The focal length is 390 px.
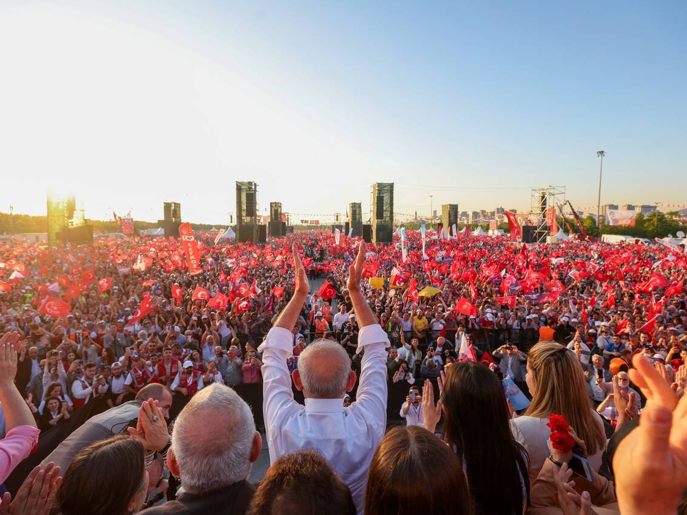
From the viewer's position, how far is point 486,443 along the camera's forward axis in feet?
5.89

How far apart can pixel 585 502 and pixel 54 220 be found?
36.0 meters

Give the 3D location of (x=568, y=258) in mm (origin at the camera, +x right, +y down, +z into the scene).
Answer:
(16116, 56, 27733)

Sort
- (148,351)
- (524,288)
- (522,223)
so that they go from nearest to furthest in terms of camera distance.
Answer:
(148,351) → (524,288) → (522,223)

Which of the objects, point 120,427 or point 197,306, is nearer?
point 120,427

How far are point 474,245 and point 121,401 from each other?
36742 mm

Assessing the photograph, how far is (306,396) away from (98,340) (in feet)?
31.0

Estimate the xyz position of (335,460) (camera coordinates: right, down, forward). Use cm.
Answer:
(-4, 92, 173)

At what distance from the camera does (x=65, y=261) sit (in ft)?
75.0

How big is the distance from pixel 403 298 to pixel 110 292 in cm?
1155

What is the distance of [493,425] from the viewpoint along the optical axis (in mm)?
1819

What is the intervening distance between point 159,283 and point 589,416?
17417mm

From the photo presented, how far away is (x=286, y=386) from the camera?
196 cm

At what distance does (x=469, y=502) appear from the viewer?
1217 millimetres

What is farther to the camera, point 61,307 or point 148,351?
point 61,307

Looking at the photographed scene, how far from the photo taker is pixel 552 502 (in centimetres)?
182

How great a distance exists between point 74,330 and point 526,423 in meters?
10.2

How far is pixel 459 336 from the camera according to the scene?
367 inches

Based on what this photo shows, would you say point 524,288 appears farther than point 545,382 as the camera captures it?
Yes

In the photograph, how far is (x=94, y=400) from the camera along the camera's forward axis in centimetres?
578

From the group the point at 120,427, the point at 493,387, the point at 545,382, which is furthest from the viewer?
the point at 120,427

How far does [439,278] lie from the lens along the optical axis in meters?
17.6

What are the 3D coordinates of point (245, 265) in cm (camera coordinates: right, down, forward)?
(-485, 40, 1892)
